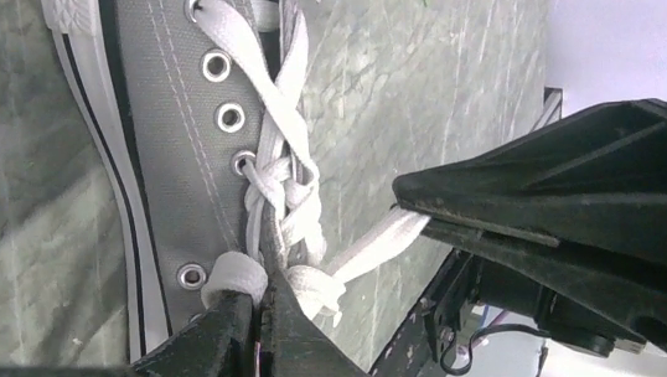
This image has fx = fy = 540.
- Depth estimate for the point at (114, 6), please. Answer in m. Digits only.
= 0.136
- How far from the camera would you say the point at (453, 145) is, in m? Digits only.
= 0.427
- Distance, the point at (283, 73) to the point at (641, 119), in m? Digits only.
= 0.108
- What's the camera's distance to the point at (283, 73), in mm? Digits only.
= 150
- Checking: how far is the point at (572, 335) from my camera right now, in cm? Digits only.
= 42.9
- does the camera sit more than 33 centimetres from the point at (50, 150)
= nope
